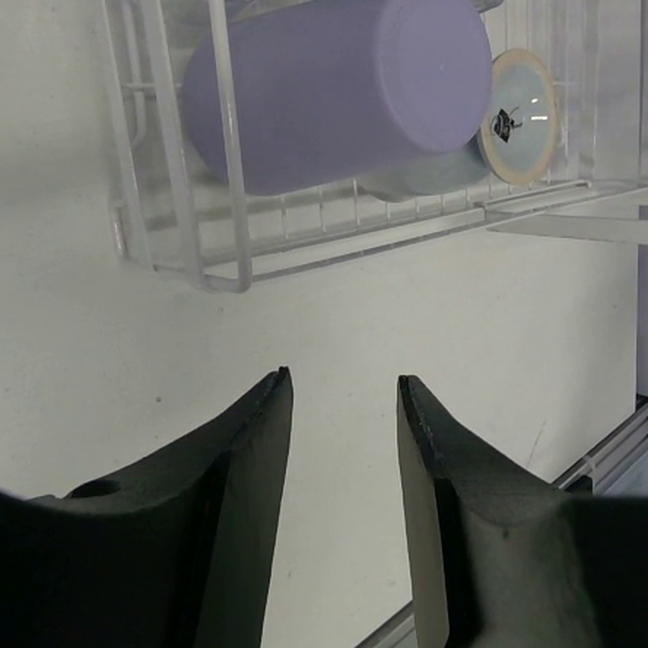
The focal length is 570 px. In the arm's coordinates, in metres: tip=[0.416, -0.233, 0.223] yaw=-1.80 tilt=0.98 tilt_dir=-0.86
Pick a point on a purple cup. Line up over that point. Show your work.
Purple cup: pixel (359, 81)
Where the gripper would land: (99, 304)
Offset right in the image ~ 0.039 m
Offset up in the image ~ 0.090 m
Image right, in the arm's axes = (cos(yaw), sin(yaw)) = (cos(-1.80), sin(-1.80)) = (-0.227, -0.974)
Image up, in the arm's axes = (-sin(yaw), cos(yaw)) = (0.974, -0.227)
Move = offset right * image right + offset up * image up = 0.039 * (-0.227, -0.974) + 0.090 * (0.974, -0.227) = (0.079, -0.058) m
Target = tip + move = (0.416, -0.233) + (0.079, -0.058) = (0.495, -0.291) m
Length of the move = sqrt(0.079**2 + (-0.058)**2) = 0.098 m
Lined up already (within 0.02 m)? 0.098 >= 0.02, so no
